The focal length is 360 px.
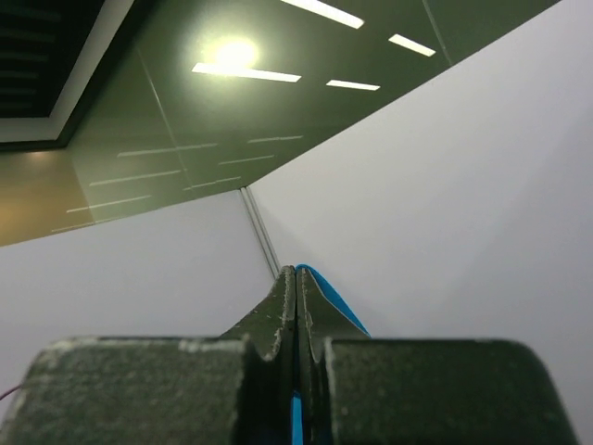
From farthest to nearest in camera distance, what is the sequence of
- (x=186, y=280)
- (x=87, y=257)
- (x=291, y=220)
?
(x=291, y=220), (x=186, y=280), (x=87, y=257)

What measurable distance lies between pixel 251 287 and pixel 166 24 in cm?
94.5

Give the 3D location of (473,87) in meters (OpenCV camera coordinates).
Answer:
(0.355, -0.285, 0.740)

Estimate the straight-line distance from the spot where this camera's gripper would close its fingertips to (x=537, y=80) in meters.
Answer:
0.746

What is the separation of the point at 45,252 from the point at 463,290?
0.997 m

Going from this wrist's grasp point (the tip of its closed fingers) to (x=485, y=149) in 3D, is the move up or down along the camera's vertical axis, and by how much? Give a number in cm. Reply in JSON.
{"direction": "up", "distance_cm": 18.0}

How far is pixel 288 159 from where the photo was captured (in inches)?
45.02

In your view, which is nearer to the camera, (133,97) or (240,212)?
(240,212)

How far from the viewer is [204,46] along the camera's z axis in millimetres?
1169

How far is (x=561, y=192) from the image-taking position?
694mm

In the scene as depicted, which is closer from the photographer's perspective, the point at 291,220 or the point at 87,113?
the point at 291,220

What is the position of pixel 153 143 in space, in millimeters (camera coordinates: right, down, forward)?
(-608, -345, 1495)

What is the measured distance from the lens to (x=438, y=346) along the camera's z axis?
0.112ft

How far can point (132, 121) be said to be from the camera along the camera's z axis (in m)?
1.534

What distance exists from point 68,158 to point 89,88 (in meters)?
0.499

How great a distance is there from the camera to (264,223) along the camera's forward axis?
124.1 centimetres

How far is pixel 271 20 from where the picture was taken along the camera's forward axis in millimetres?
1003

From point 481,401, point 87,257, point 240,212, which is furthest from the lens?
point 240,212

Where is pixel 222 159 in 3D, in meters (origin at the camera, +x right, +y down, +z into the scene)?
(-0.278, -0.239, 1.304)

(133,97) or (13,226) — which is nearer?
(133,97)

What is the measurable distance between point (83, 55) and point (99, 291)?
3.421 ft

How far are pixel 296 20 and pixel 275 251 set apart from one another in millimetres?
699

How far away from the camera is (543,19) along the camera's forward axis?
2.112ft

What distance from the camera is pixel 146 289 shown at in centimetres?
96.7

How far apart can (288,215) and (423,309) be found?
488mm

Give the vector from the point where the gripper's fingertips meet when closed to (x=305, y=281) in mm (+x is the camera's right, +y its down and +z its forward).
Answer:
(3, -1, -26)

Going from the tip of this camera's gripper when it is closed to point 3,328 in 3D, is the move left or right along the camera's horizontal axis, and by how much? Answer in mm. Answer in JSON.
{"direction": "left", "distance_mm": 621}
